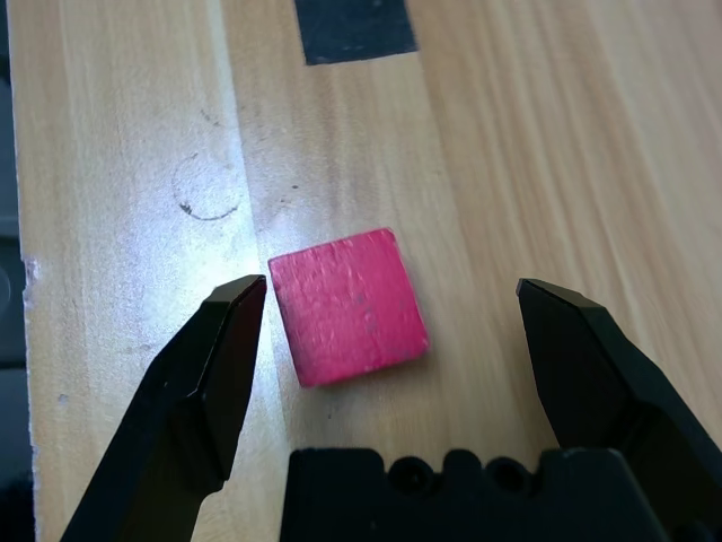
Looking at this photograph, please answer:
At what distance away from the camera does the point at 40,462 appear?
162 mm

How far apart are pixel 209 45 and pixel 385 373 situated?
0.161 m

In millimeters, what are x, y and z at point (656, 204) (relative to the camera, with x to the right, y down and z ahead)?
(128, -28, 186)

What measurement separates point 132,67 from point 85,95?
0.93 inches

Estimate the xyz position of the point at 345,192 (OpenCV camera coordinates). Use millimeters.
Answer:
(-4, -33, 185)

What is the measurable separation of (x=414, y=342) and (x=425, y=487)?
0.078m

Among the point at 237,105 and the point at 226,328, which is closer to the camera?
the point at 226,328

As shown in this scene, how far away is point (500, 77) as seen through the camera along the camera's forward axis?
19.8 centimetres

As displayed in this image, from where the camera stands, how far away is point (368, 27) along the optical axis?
20.1cm

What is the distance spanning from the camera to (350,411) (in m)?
0.168

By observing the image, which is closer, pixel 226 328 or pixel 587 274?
pixel 226 328

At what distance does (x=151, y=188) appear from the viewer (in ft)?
0.601

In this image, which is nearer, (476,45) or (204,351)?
(204,351)

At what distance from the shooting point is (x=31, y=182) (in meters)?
0.182

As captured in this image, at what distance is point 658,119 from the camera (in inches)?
7.67

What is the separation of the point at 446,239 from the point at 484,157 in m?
0.041

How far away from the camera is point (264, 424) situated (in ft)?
0.546

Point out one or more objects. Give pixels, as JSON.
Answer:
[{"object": "red block", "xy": [350, 304]}]
